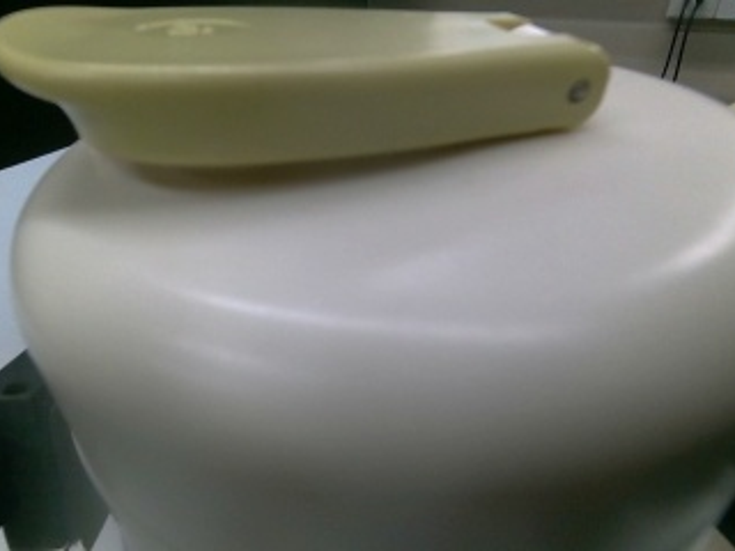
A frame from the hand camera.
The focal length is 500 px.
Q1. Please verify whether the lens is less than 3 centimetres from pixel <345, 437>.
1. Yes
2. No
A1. 2.

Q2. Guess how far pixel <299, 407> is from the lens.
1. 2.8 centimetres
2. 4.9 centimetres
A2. 2.

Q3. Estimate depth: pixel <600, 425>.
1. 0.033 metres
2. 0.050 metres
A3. 2.

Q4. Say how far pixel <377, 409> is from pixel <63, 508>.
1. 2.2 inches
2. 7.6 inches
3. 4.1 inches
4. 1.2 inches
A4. 1.

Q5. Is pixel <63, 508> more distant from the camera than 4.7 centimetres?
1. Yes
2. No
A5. 1.

